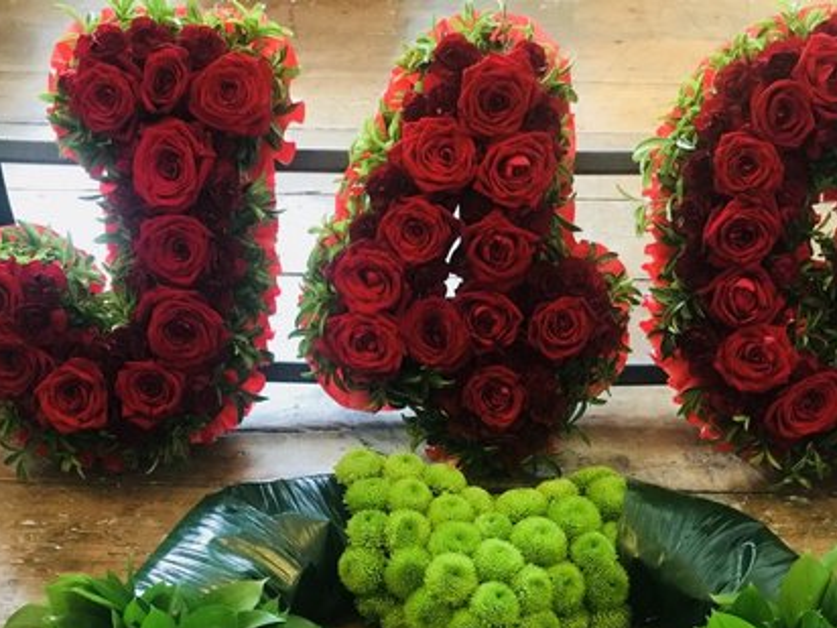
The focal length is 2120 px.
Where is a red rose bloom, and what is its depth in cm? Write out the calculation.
Pixel: (234, 94)
Opposite edges: (191, 86), (271, 102)
Size in the image = √((271 − 191)² + (102 − 86)²) = 82 px
Real size ≈ 5.4 cm
Depth = focal length × real size / size in the image = 2120 × 5.4 / 82 = 139.6 cm
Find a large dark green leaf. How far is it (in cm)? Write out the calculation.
Pixel: (261, 543)
Opposite edges: (147, 559), (342, 539)
Size in the image = √((342 − 147)² + (559 − 539)²) = 196 px
Real size ≈ 12.8 cm
Depth = focal length × real size / size in the image = 2120 × 12.8 / 196 = 138.4 cm
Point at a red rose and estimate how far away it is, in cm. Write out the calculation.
Pixel: (171, 165)
Opposite edges: (163, 210), (179, 120)
Size in the image = √((179 − 163)² + (210 − 120)²) = 91 px
Real size ≈ 6.1 cm
Depth = focal length × real size / size in the image = 2120 × 6.1 / 91 = 142.1 cm
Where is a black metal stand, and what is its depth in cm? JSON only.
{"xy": [25, 151], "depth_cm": 152.6}
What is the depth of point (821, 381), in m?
1.484
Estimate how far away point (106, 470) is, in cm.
152.4
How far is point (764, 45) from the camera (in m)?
1.447
